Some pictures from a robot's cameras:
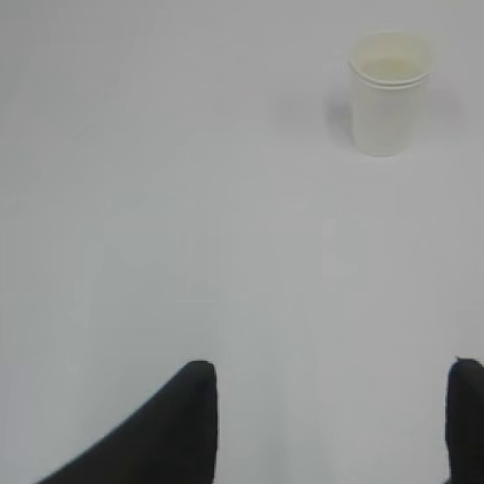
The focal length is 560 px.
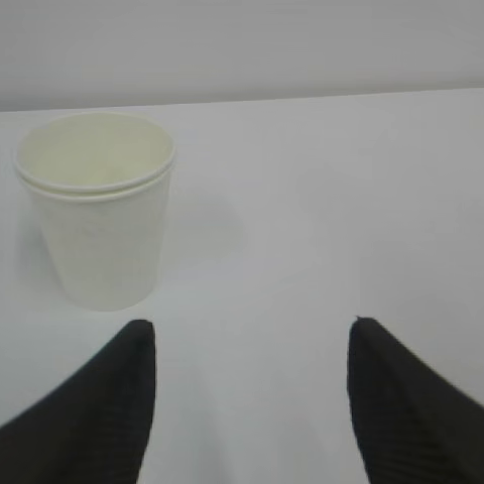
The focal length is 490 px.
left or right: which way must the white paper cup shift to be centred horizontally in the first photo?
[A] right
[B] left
[B]
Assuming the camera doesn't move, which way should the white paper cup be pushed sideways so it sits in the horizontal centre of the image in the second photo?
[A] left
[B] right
[B]
